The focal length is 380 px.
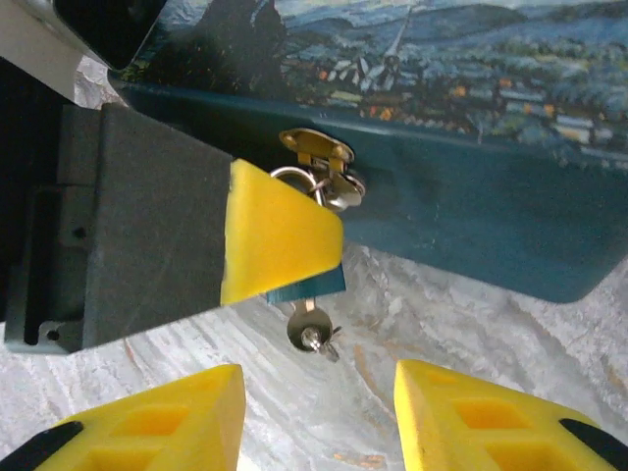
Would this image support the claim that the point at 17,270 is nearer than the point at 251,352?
Yes

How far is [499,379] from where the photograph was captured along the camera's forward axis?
0.167 meters

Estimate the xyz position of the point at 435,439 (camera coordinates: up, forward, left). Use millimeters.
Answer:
(-35, 65, -21)

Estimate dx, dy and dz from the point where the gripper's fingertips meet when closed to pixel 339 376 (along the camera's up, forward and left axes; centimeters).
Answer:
(-3.2, 9.1, -1.0)

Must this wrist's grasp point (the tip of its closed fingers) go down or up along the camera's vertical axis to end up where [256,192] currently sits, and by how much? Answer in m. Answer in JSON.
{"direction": "up", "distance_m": 0.046}

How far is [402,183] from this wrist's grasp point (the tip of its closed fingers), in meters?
0.058

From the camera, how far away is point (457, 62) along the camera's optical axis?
9.5cm

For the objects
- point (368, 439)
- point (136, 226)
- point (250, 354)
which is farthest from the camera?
point (250, 354)

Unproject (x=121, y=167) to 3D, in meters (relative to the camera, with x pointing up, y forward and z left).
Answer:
(0.016, 0.090, 0.046)

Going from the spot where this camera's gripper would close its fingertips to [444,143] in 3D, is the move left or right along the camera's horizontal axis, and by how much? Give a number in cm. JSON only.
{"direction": "right", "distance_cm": 2.9}

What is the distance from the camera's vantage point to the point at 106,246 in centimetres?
8.9

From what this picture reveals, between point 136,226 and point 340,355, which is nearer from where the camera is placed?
point 136,226

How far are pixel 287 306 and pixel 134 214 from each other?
0.397ft

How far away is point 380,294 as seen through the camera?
18.9 cm

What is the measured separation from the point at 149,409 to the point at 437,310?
0.461 ft

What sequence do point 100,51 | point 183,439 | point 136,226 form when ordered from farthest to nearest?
point 100,51
point 136,226
point 183,439

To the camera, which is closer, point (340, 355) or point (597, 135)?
point (597, 135)

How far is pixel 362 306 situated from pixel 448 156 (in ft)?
0.367

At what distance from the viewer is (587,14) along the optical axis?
0.089 meters

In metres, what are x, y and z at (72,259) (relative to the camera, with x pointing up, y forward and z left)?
(-0.006, 0.096, 0.062)

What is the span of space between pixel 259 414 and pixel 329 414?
0.035 meters

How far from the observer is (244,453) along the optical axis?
0.187 meters

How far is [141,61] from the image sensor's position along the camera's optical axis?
0.429 ft

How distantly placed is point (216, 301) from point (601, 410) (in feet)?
0.540

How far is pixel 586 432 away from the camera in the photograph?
0.060 metres

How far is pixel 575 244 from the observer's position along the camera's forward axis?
0.102 m

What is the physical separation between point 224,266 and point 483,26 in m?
0.089
